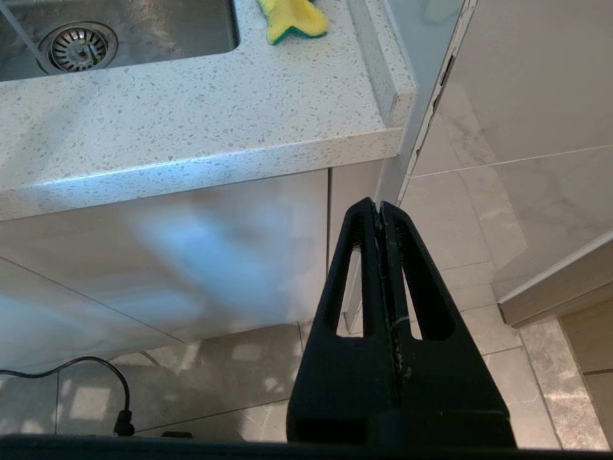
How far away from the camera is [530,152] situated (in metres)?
0.311

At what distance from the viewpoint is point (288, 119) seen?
0.302 meters

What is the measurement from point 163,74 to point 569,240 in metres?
0.541

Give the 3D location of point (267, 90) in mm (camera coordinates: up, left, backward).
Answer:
(108, 29, -321)

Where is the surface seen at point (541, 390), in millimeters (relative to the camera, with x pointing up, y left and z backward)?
(-324, -477, -790)

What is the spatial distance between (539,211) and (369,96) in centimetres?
25.2

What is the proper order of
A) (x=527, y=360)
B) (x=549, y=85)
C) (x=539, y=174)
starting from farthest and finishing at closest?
(x=527, y=360) > (x=539, y=174) > (x=549, y=85)

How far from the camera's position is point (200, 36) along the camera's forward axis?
0.400m

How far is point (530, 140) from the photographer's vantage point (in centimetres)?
29.5

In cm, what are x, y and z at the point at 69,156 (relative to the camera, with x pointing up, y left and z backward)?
(5.2, 16.4, -29.9)

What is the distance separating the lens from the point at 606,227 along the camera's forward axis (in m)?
0.510

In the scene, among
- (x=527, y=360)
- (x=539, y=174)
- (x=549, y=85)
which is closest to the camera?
(x=549, y=85)

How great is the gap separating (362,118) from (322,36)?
102 millimetres

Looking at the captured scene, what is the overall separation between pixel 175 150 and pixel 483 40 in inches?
8.17

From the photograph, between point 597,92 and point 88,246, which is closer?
point 597,92

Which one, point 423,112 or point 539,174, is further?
point 539,174

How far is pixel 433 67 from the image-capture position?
228 millimetres

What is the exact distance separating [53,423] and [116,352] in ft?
0.601

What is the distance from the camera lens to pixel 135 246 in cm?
43.6

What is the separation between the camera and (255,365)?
870 millimetres

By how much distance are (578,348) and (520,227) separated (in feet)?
1.616

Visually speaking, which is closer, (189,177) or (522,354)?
(189,177)

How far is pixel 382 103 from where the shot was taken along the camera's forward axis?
0.293m
